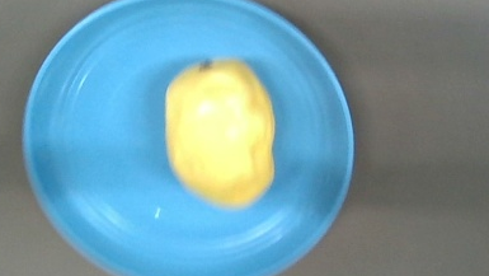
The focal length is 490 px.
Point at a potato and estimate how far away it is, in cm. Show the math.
Position in the image: (221, 132)
Endpoints: (220, 60), (220, 205)
Apparent size = 205 - 60 = 145 px
Real size ≈ 8.5 cm
Depth = focal length · real size / apparent size = 490 · 8.5 / 145 = 28.7 cm
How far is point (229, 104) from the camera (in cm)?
25.9
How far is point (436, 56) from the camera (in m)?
0.299
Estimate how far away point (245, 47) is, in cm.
28.8
